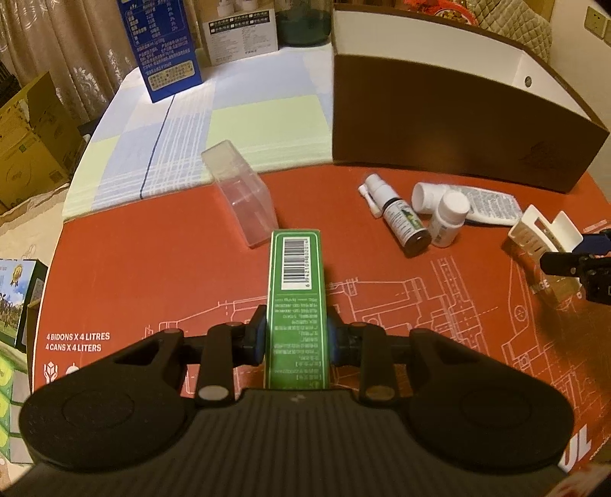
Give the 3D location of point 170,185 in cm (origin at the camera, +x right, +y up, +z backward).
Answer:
(-13.7, 6.1, -28.0)

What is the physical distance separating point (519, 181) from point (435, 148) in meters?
0.131

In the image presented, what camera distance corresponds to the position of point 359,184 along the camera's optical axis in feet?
0.884

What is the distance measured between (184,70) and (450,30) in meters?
0.425

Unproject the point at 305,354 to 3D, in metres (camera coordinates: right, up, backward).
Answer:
(0.004, -0.051, -0.123)

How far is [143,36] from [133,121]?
0.137 meters

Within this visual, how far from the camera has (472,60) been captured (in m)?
0.335

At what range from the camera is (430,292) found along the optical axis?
0.206 m

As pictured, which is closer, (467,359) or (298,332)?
(467,359)

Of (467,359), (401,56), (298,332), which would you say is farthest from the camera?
(401,56)

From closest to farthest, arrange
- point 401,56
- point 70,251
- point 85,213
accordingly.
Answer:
point 70,251
point 85,213
point 401,56

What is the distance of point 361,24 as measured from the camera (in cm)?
33.0

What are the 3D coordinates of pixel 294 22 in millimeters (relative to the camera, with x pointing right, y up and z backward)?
(-6, 407, -413)

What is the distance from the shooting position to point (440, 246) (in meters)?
0.225

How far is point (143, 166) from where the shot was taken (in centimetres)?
30.1

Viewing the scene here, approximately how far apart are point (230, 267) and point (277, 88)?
0.938ft

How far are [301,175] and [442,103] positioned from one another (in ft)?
0.504

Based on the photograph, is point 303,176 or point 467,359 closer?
point 467,359

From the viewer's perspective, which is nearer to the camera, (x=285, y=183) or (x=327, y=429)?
(x=327, y=429)

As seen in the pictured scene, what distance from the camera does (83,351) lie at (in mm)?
187

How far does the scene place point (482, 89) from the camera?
17.8 cm

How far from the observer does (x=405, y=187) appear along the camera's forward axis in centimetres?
26.6

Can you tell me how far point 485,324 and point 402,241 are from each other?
100mm
